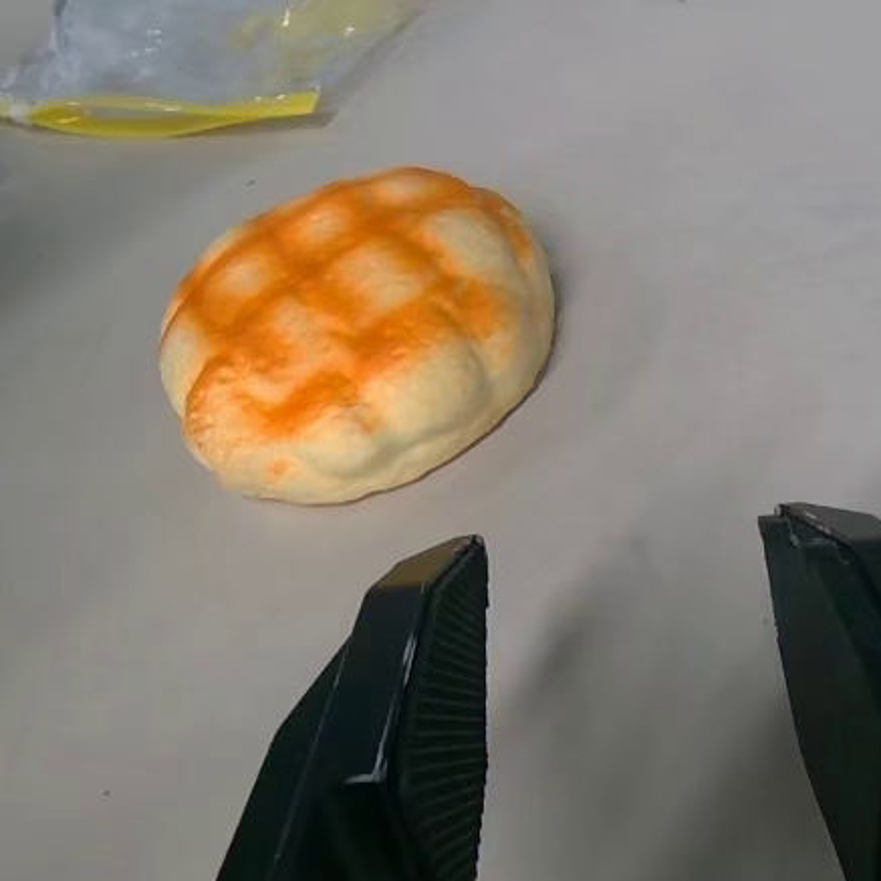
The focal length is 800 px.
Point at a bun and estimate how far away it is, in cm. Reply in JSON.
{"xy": [355, 333], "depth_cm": 16.1}
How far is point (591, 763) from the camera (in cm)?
12.4
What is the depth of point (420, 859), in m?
0.066
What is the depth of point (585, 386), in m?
0.179
